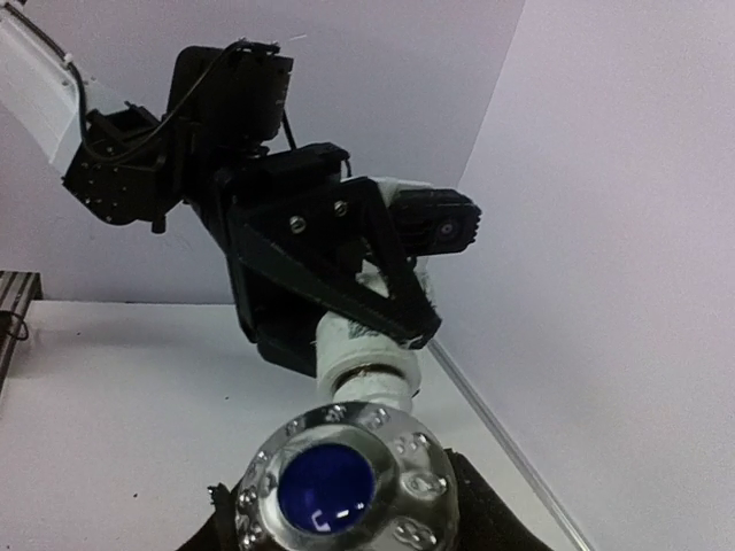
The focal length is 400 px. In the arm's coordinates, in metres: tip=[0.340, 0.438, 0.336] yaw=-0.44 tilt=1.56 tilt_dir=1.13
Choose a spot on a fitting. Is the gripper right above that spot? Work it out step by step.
Fitting: at (362, 343)
Where the gripper would land: (367, 473)
Gap right in the picture ≈ -0.003 m
Gap up in the picture ≈ 0.049 m
Picture right, in the arm's axes = (cos(yaw), sin(yaw)) = (cos(-0.44), sin(-0.44)) = (0.905, -0.426)
Picture up, in the arm's axes = (-sin(yaw), cos(yaw)) = (0.426, 0.905)
Move = gap right × picture right + gap up × picture up = -0.003 × (0.905, -0.426) + 0.049 × (0.426, 0.905) = (0.018, 0.046) m
Target = tip + move = (0.340, 0.438) + (0.018, 0.046) = (0.358, 0.484) m
Length of the move = √(0.018² + 0.046²) = 0.049 m
Lined up (within 0.02 m)? 0.049 ≥ 0.02, so no
